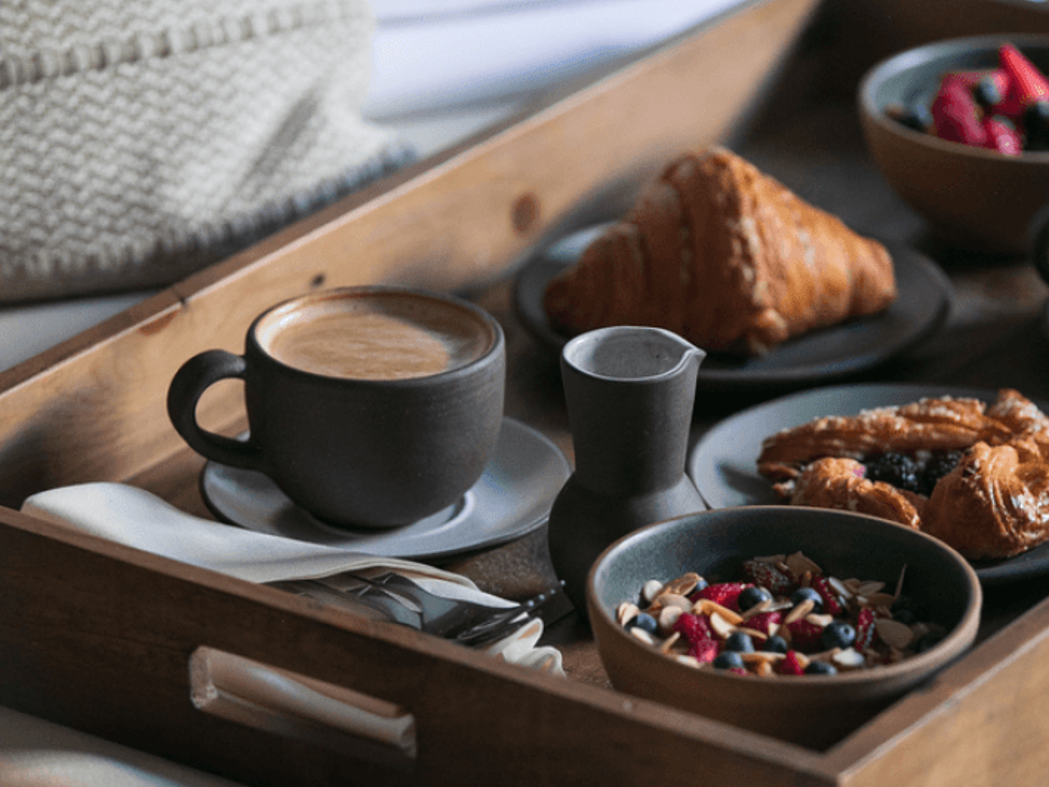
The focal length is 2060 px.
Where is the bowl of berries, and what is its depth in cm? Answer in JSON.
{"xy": [780, 615], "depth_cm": 68.3}
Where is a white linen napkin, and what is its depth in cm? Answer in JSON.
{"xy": [252, 553], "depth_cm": 74.2}
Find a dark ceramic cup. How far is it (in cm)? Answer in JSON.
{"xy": [360, 400], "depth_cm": 73.8}
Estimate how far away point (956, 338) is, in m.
0.97
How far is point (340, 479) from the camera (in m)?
0.76
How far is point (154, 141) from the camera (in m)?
0.98
